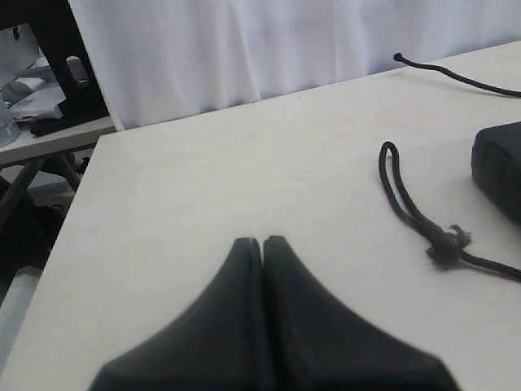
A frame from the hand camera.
The gripper's remaining advance to be level with the knot @ <448, 246> is 19.4 centimeters.
Horizontally, the knot @ <448, 246> is offset from the gripper to the right.
